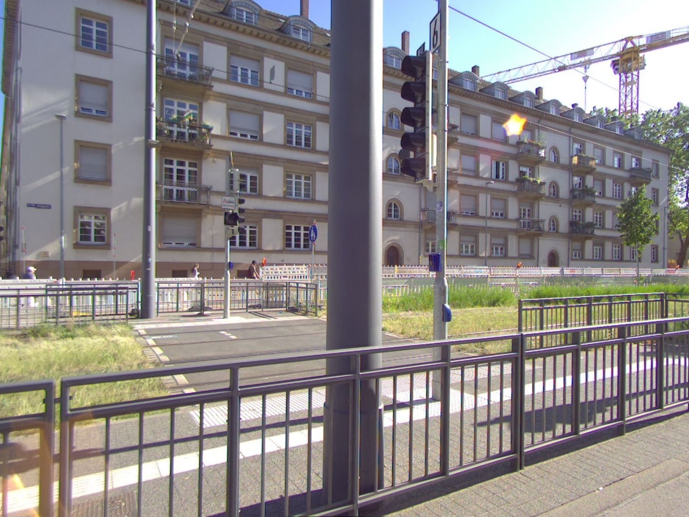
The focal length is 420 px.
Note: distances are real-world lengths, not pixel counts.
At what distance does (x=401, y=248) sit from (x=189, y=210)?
15.1 metres

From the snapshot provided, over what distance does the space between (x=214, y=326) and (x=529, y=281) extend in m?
17.0

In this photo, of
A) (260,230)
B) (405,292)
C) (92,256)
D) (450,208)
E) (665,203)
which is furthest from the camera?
(665,203)

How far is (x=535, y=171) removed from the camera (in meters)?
39.4

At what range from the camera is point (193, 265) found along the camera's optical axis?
23601 millimetres

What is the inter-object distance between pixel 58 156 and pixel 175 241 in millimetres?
6698

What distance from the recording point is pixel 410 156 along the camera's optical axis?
452 centimetres

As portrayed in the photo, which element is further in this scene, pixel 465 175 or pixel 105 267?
pixel 465 175

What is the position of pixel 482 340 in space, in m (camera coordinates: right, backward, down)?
(2.75, -8.48, 1.57)

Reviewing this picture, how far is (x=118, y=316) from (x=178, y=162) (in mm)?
14178

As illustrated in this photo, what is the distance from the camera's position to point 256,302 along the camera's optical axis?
15814 millimetres

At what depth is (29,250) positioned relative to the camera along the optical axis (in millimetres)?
19838

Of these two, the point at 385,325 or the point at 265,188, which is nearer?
the point at 385,325

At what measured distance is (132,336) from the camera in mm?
8357

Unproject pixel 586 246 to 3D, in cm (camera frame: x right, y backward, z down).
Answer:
(2458, -4364, -114)

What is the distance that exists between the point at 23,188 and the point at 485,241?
31.6 meters

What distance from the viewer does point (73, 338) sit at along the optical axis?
317 inches

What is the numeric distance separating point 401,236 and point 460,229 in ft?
20.2

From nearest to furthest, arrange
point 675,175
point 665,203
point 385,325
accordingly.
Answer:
point 385,325
point 665,203
point 675,175

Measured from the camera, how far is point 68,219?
20640 mm

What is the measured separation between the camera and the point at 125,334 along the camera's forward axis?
8.51m

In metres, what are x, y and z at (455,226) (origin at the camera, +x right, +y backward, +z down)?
(8.91, -34.27, -2.44)
